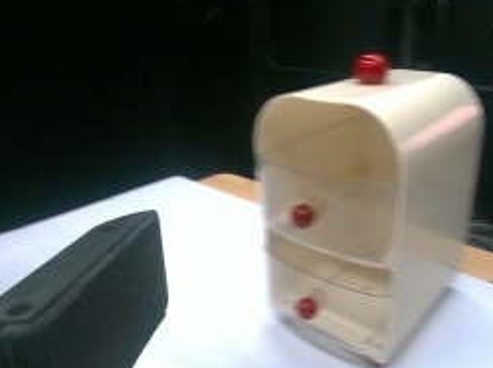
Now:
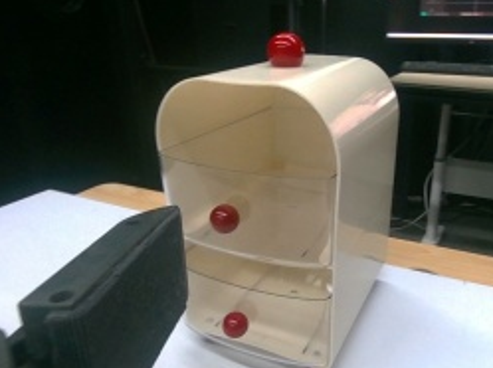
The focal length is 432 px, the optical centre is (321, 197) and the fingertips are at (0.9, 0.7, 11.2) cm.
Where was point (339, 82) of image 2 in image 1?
[416, 100]
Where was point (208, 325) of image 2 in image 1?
[286, 307]
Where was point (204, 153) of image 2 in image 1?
[296, 157]
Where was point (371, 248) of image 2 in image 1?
[445, 255]
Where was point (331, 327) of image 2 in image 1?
[391, 323]
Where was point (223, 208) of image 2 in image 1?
[303, 207]
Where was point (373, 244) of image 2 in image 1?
[448, 252]
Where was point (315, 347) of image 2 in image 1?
[378, 340]
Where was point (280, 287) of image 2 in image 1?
[353, 282]
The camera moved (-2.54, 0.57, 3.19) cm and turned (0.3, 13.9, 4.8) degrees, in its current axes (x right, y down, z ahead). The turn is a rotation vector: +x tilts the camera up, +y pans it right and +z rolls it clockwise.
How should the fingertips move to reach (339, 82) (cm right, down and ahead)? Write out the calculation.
In image 1: (416, 100)
Lens distortion: small
Without the rotation = (416, 100) rotated by (-0.3, -13.9, -4.8) degrees = (302, 101)
Shift in x = 302 - 339 = -37 px
Pixels from centre = 302 - 321 = -19 px
Depth = (focal length · move right - pixels from centre · move ahead) / shift = (432 · (-2.54) - (-19) · 3.19) / (-37) = (-1097.28 - (-60.61)) / (-37) = -1036.67 / (-37) = 28.0 cm
Right of the camera = (x - centre x) · depth / focal length = (339 - 321) · 28.0 / 432 = 1.2 cm
Down from the camera = (y - centre y) · depth / focal length = (82 - 197) · 28.0 / 432 = -7.5 cm
Offset = (right, down, depth) - fingertips = (1.2, -7.5, 28.0) - (0.9, 0.7, 11.2) = (0.3, -8.2, 16.8) cm
Between the fingers? no
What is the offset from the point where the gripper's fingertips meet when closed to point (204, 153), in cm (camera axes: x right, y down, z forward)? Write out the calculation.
In image 1: (296, 157)
Lens distortion: small
Without the rotation = (296, 157) rotated by (-0.3, -13.9, -4.8) degrees = (184, 164)
Shift in x = 184 - 204 = -20 px
Pixels from centre = 184 - 321 = -137 px
Depth = (focal length · move right - pixels from centre · move ahead) / shift = (432 · (-2.54) - (-137) · 3.19) / (-20) = (-1097.28 - (-437.03)) / (-20) = -660.25 / (-20) = 33.0 cm
Right of the camera = (x - centre x) · depth / focal length = (204 - 321) · 33.0 / 432 = -8.9 cm
Down from the camera = (y - centre y) · depth / focal length = (153 - 197) · 33.0 / 432 = -3.4 cm
Offset = (right, down, depth) - fingertips = (-8.9, -3.4, 33.0) - (0.9, 0.7, 11.2) = (-9.8, -4.1, 21.8) cm
Between the fingers? no
